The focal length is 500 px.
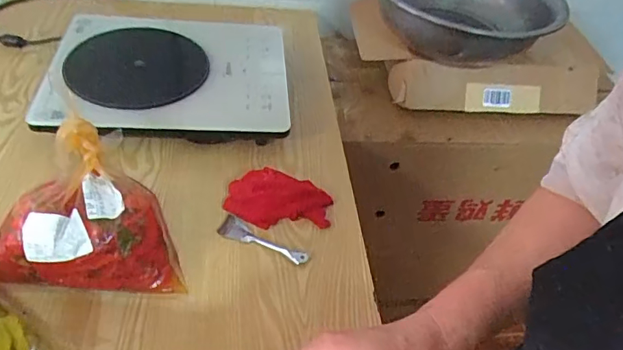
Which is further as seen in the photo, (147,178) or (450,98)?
(450,98)

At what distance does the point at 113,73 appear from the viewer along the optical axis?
85.9 cm

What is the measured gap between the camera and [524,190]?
0.988m

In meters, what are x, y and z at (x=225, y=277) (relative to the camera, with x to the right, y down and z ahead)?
(-0.101, 0.120, 0.581)

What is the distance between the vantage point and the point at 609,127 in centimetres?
31.3

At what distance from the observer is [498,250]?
0.382 meters

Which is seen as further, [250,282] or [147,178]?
[147,178]

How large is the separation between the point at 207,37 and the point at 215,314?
462 millimetres

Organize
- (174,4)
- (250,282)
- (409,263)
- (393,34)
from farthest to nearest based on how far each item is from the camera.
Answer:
(409,263)
(174,4)
(393,34)
(250,282)

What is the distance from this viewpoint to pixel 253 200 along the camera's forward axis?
62.8cm

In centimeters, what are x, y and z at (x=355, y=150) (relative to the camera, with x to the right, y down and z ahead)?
(7.4, -4.2, 83.8)

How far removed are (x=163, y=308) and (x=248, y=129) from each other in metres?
0.268

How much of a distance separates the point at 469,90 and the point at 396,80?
0.447 feet

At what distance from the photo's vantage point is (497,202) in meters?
1.007

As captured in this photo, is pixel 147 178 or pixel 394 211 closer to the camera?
pixel 147 178

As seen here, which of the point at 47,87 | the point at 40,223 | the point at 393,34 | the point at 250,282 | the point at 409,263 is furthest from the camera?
the point at 409,263

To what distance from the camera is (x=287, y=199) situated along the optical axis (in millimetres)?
639

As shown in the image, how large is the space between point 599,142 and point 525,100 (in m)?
0.639

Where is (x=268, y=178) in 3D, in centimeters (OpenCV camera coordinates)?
(-5.4, 0.5, 63.5)

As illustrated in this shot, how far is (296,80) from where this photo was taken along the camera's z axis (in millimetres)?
873

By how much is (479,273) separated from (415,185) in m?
0.572

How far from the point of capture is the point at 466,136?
0.884 metres

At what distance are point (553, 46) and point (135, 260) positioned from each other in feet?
2.629
